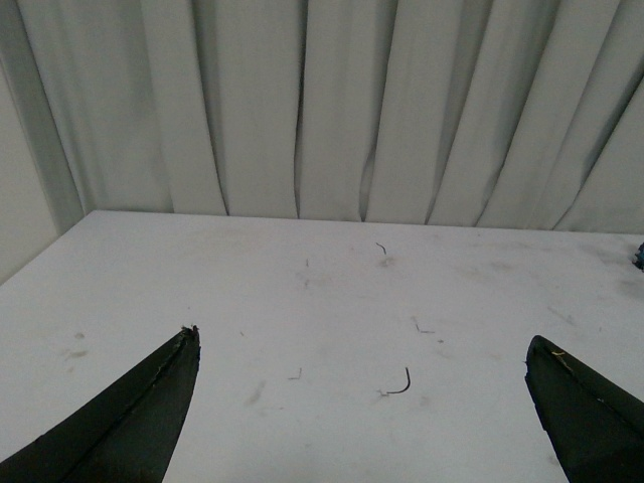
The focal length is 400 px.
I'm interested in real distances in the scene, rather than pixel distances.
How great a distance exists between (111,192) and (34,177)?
0.127m

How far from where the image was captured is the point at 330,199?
0.683 metres

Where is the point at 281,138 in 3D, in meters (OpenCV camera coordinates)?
(-0.062, -0.165, 0.612)

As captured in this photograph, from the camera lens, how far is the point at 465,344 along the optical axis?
0.468 metres

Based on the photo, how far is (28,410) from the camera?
373 millimetres

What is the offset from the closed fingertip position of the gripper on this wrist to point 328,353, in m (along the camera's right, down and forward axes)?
(-0.002, 0.098, 0.347)

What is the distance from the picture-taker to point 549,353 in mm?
92

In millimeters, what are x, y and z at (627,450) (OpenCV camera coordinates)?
(55, 36, 71)

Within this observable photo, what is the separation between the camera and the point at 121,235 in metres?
0.647

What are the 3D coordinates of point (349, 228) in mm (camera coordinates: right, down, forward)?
(47, -31, 693)

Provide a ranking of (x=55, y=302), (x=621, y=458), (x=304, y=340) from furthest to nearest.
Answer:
(x=55, y=302) > (x=304, y=340) > (x=621, y=458)

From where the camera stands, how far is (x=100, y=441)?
0.063 meters

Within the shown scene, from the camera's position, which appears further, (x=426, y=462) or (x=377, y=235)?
(x=377, y=235)

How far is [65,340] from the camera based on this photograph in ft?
1.476

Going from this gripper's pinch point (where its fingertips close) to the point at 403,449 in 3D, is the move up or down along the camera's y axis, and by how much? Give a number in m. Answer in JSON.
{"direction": "down", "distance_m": 0.158}

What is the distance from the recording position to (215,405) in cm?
38.5

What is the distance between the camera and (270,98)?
0.574 meters

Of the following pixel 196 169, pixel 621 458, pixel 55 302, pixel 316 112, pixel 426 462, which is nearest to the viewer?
pixel 621 458

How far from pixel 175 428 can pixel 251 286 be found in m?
0.466

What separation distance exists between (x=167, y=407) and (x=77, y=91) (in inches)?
25.61

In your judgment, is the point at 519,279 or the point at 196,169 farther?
the point at 196,169

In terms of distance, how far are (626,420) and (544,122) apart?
0.598 metres

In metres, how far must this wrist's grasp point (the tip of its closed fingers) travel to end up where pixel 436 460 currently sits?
0.307

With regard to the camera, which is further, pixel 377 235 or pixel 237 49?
pixel 377 235

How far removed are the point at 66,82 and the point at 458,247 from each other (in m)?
0.642

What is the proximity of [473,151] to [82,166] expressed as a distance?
632 millimetres

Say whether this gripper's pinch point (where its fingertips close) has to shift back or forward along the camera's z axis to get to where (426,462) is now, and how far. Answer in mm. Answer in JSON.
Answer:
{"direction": "forward", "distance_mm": 243}
